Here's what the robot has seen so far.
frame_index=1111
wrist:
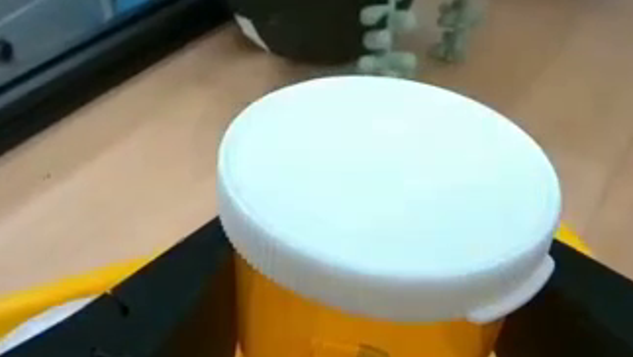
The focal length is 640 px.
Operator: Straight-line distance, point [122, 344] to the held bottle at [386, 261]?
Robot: Approximately 2.9 centimetres.
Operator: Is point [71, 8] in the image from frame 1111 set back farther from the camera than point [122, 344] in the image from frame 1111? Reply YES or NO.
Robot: YES.
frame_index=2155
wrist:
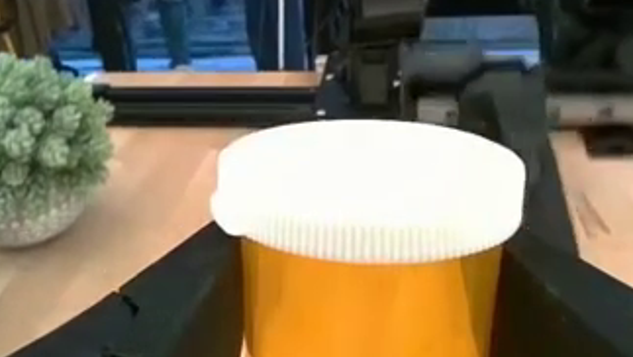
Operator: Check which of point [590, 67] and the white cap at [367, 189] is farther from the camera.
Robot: Point [590, 67].
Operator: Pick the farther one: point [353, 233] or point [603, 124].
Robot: Point [603, 124].
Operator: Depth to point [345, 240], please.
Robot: Approximately 8.0 centimetres.
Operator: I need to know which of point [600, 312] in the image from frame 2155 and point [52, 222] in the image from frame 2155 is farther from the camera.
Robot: Point [52, 222] in the image from frame 2155.
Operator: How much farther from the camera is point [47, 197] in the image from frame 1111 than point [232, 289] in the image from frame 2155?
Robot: 13.0 centimetres.
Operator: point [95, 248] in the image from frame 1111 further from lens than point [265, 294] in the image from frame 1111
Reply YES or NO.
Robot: YES.
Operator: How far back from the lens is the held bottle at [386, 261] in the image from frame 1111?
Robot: Approximately 7.0 centimetres.
